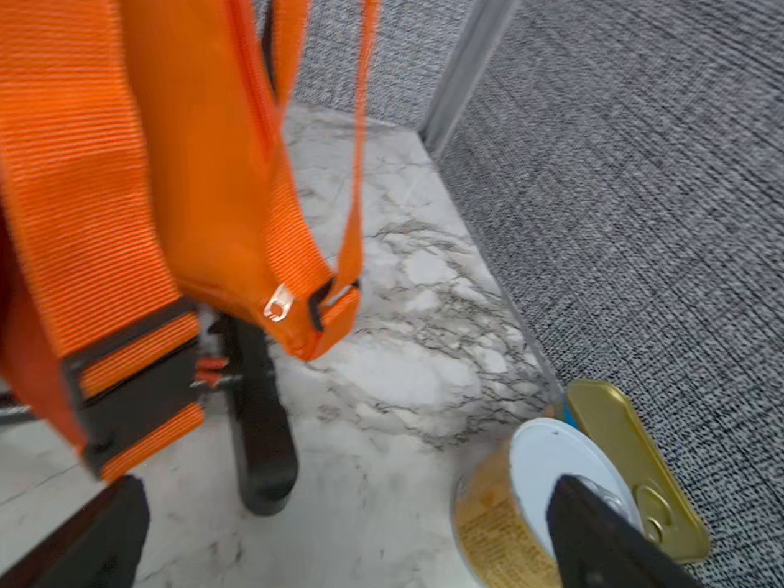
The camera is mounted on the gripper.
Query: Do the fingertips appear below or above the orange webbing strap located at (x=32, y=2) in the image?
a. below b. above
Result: a.
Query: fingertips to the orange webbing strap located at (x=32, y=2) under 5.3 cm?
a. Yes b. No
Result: b.
